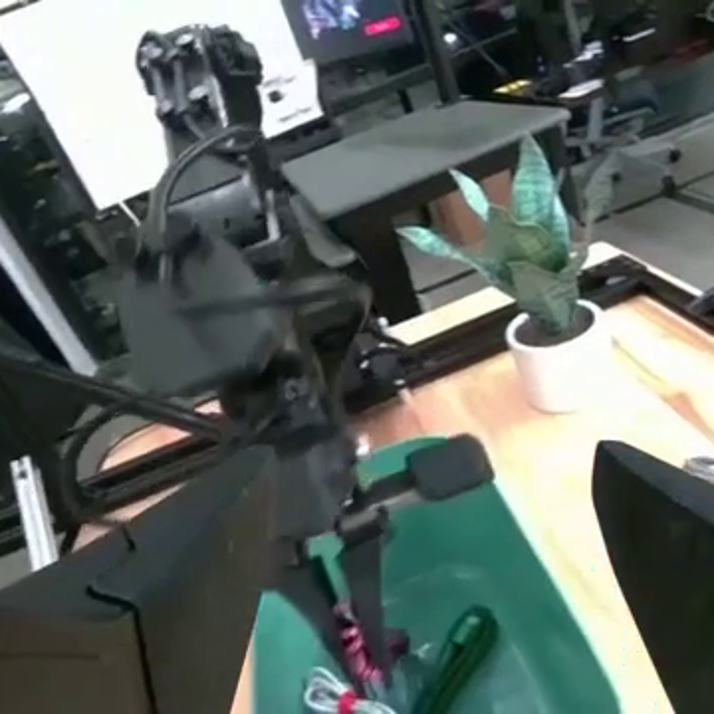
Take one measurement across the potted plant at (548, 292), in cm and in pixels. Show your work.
True size ≈ 23.0 cm
Edges: (455, 171), (604, 364)
Size in pixels = sqrt((604 - 455)^2 + (364 - 171)^2) = 244 px
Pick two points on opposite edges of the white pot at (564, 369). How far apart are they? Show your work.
True size ≈ 8.8 cm
Edges: (518, 368), (609, 350)
Size in pixels = sqrt((609 - 518)^2 + (368 - 350)^2) = 93 px
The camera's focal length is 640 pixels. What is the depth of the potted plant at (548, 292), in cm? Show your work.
Distance = focal length * true size / size in pixels = 640 * 23.0 / 244 = 60.3 cm
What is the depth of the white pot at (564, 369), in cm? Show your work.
Distance = focal length * true size / size in pixels = 640 * 8.8 / 93 = 60.6 cm
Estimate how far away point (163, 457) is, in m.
0.795
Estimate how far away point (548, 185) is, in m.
0.590
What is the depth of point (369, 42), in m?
1.119
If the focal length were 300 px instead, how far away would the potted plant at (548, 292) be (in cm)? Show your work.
Distance = focal length * true size / size in pixels = 300 * 23.0 / 244 = 28.3 cm
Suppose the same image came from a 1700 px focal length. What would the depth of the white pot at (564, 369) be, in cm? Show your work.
Distance = focal length * true size / size in pixels = 1700 * 8.8 / 93 = 160.9 cm
